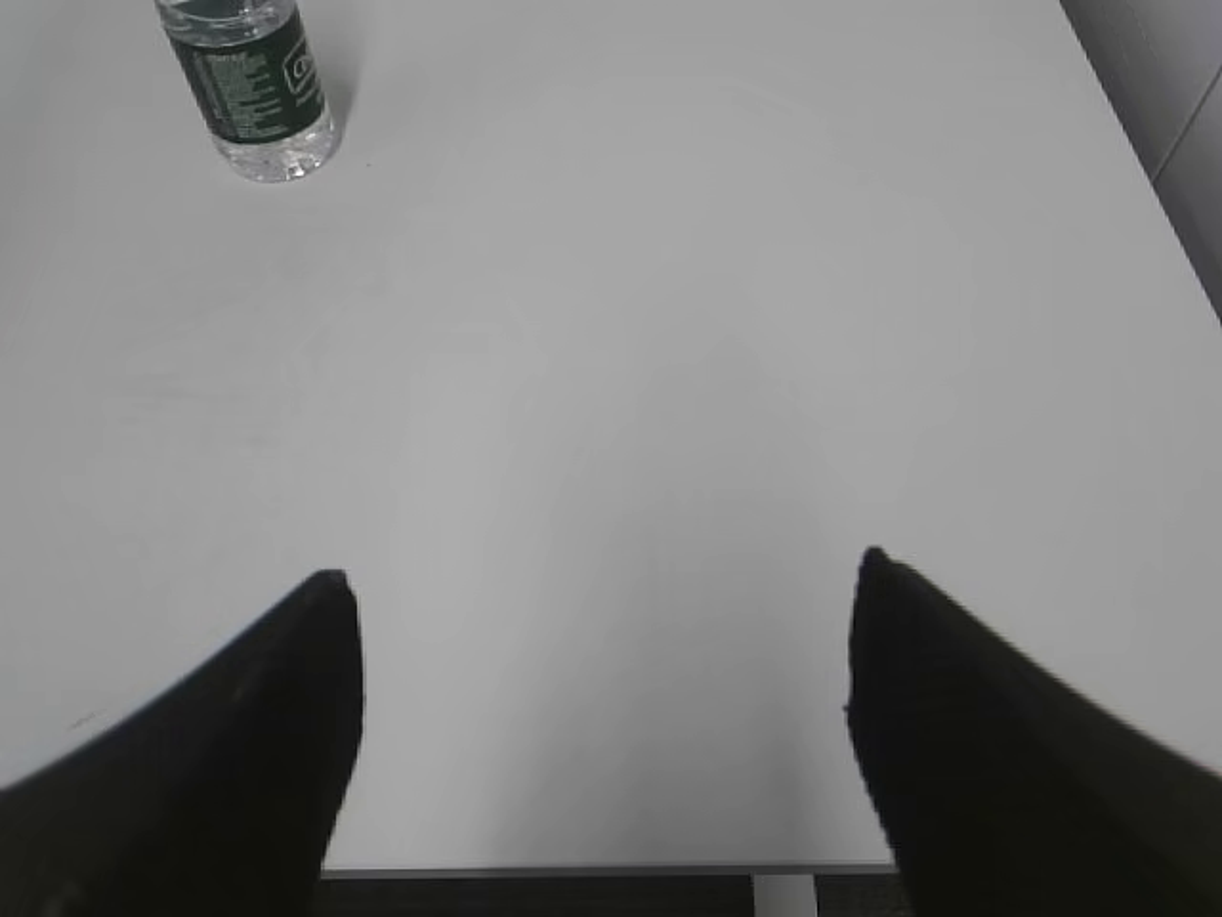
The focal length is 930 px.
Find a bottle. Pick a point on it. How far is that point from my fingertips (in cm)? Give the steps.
Where the fingertips would meet: at (606, 620), depth ~ 12.1 cm
Bottle: at (251, 86), depth ~ 43.7 cm
Ahead = object depth - fingertip depth = 43.7 - 12.1 = 31.6 cm
Right of the fingertips ~ -16.7 cm
Down from the fingertips ~ -18.1 cm
Total distance = sqrt(ahead**2 + right**2 + down**2) = sqrt(31.6**2 + (-16.7)**2 + (-18.1)**2) = 40.1 cm
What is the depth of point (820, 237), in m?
0.47
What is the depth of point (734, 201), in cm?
48.6
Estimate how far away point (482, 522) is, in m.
0.38
